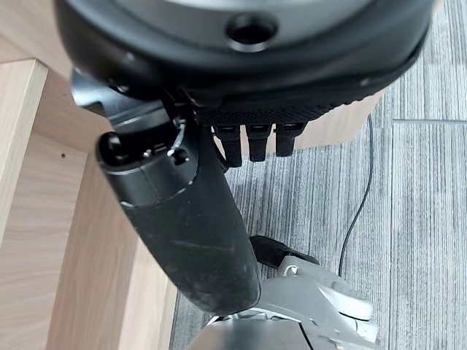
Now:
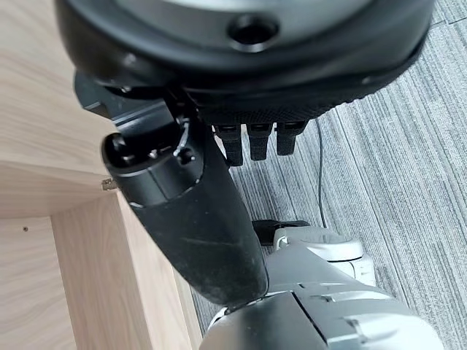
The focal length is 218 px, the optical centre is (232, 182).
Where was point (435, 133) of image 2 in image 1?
out of view
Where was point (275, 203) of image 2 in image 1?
[293, 229]
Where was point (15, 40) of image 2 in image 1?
out of view
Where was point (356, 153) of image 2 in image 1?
[395, 215]
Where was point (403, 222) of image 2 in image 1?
[416, 304]
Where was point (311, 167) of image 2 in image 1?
[344, 210]
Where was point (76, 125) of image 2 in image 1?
hidden
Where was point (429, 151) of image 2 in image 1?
out of view
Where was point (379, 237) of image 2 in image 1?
[385, 308]
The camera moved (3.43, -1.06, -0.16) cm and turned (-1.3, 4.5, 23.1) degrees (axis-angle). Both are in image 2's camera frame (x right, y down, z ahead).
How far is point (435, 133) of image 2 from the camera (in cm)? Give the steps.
In image 1: out of view, so can't triangulate
Depth by eye: about 52.7 cm
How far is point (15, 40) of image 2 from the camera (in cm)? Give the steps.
In image 1: out of view, so can't triangulate
Depth by eye: about 15.8 cm
